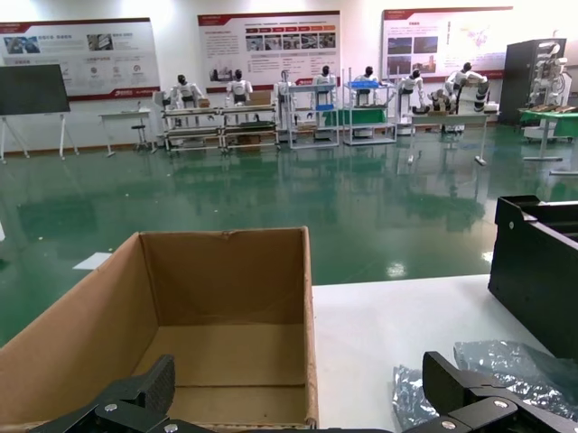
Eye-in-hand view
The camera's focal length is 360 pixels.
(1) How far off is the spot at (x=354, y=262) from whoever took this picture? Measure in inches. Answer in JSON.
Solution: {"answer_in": 95.4}
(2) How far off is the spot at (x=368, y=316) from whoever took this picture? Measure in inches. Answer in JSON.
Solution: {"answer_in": 21.2}
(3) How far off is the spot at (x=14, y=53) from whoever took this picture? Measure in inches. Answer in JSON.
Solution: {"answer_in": 209.8}
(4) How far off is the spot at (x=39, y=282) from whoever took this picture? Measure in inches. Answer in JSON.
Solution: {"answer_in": 94.1}
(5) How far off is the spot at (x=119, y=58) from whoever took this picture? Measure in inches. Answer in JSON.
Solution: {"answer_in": 218.2}
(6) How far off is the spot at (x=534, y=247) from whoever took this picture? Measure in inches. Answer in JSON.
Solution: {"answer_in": 18.5}
